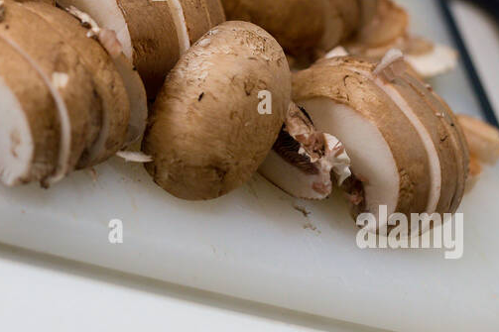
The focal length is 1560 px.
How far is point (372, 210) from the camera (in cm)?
34.4
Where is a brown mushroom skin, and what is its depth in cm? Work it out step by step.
Position in the image: (218, 112)
Opposite edges: (174, 194), (262, 28)
Apparent span = √((262 − 174)² + (194 − 28)²) = 188 px
True span ≈ 3.9 cm
Distance = focal length × true span / apparent span = 1560 × 3.9 / 188 = 32.4 cm
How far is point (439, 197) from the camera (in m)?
0.343
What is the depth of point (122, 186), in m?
0.334
